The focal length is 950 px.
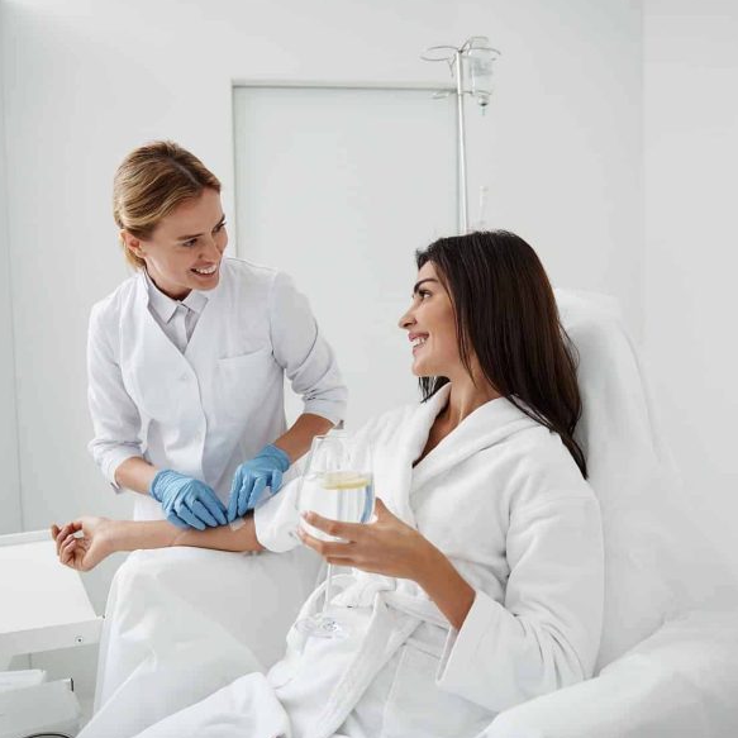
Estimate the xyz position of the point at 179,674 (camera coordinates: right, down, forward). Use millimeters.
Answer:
(-323, 519, 1615)

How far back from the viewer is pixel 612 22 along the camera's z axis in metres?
3.70

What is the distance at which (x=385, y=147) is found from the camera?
11.9 feet

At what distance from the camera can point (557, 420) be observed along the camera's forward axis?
1.51 m

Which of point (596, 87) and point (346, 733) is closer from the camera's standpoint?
point (346, 733)

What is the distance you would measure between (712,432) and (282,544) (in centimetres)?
211

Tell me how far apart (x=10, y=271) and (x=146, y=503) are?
5.49ft

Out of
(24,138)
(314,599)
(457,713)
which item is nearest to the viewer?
(457,713)

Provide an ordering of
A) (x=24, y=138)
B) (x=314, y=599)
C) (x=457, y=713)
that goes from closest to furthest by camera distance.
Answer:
(x=457, y=713) < (x=314, y=599) < (x=24, y=138)

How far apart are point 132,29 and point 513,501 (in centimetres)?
263

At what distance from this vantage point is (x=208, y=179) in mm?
1801

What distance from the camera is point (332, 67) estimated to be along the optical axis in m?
3.49

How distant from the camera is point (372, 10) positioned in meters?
3.50

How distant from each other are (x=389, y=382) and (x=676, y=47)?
5.39 feet

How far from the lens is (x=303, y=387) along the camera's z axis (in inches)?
80.8

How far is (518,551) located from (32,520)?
250 cm

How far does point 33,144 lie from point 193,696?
2336 mm

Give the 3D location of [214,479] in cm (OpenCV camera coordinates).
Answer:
(-32, 23, 199)

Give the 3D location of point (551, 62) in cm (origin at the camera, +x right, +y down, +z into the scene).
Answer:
(70, -118, 367)

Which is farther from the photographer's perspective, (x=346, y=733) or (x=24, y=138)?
(x=24, y=138)

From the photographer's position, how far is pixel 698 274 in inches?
136

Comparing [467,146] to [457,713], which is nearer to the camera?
[457,713]

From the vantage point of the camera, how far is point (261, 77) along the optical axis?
3459mm
